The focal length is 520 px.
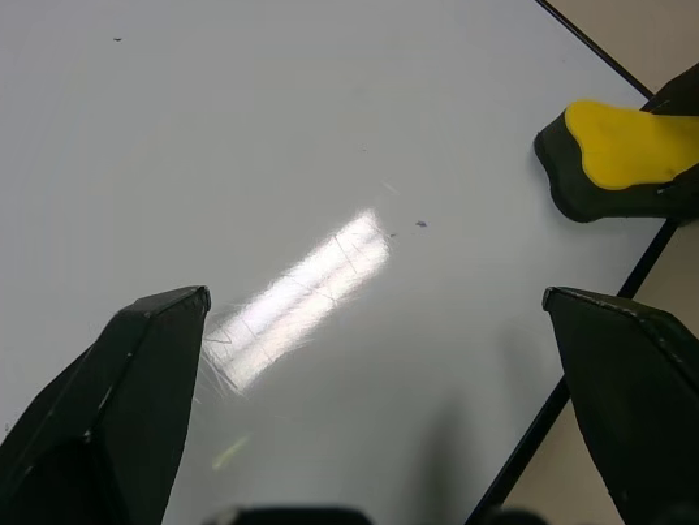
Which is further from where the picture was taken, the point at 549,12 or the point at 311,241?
the point at 549,12

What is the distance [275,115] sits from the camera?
15.7 cm

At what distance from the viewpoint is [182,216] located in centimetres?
13.2

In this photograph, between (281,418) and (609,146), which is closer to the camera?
(281,418)

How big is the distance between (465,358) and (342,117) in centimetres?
8.4

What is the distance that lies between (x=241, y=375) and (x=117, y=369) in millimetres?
54

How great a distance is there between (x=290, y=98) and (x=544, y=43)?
0.125 metres

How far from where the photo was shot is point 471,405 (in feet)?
0.421

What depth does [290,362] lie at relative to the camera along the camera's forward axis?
12.2 centimetres

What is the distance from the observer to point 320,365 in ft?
0.406

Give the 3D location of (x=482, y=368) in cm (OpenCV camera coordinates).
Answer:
(3.5, 2.8, 13.4)

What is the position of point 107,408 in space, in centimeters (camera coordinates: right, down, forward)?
(-2.9, 1.8, 6.0)

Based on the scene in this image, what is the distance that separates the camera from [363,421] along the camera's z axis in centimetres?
11.9

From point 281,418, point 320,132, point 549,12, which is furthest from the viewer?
point 549,12

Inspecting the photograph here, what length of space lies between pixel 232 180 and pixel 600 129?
0.401ft

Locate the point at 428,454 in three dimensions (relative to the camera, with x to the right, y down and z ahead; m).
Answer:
(0.018, 0.045, 0.120)

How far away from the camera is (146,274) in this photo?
122 millimetres

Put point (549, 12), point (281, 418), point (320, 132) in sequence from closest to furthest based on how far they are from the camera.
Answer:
point (281, 418) < point (320, 132) < point (549, 12)

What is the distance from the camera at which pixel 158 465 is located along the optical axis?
0.074m

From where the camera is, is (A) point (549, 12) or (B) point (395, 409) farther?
(A) point (549, 12)

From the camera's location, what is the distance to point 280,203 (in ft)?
0.469

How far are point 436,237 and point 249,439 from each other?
7.9 centimetres

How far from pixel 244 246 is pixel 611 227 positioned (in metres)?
0.131
